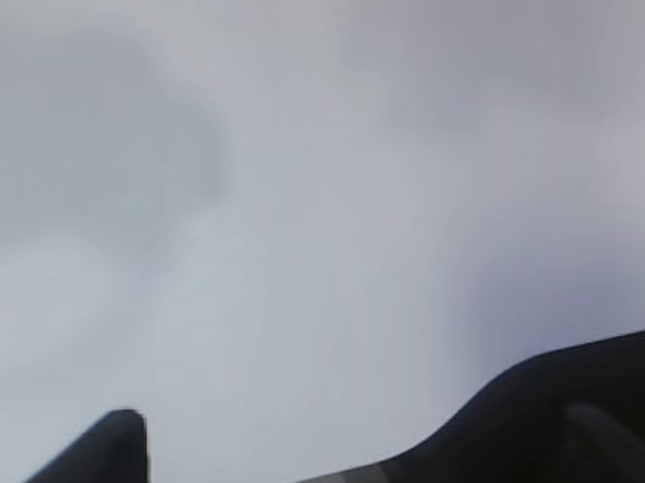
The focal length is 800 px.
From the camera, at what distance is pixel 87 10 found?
22.6 centimetres

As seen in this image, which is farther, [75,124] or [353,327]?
[353,327]

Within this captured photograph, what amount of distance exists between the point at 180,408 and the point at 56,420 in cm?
3.7

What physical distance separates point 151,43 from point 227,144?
3.5cm

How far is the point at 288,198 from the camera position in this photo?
0.24 m

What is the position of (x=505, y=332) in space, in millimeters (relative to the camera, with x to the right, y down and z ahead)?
(60, 30, 264)

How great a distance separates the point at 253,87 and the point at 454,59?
0.203 feet

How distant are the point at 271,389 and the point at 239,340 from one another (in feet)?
0.06

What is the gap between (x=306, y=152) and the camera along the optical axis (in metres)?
0.24

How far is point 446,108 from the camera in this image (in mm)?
247

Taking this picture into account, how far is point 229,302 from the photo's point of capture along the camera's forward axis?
24.7 centimetres

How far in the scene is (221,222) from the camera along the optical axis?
0.796 feet

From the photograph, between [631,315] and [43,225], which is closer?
[43,225]

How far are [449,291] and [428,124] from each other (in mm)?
54

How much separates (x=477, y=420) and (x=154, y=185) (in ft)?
0.44

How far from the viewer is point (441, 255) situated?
25.6 centimetres

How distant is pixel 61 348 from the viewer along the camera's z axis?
242mm

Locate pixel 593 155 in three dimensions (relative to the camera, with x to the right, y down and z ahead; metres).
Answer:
(0.087, -0.028, 0.258)

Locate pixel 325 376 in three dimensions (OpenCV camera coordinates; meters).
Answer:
(0.001, 0.043, 0.257)

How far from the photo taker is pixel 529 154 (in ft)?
0.83

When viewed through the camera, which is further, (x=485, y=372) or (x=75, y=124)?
(x=485, y=372)
